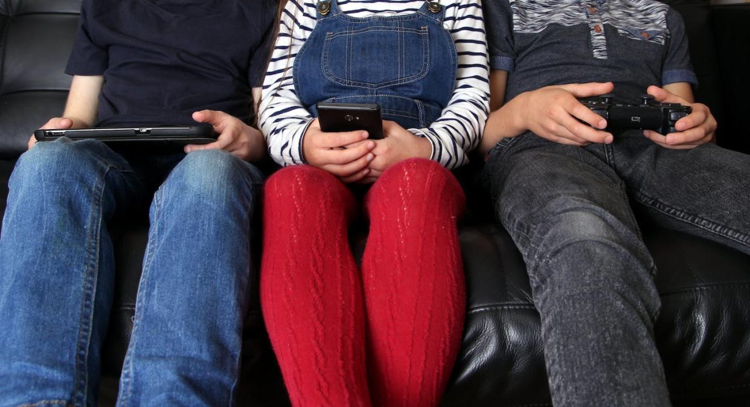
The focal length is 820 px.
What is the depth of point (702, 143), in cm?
116.0
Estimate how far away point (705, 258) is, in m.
1.06
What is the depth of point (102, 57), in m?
1.37
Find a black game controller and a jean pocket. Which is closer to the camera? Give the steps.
Black game controller: pixel (638, 113), depth: about 109.1 cm
Jean pocket: pixel (377, 56), depth: about 126.0 cm
Comparison: 109.1 < 126.0
Answer: black game controller
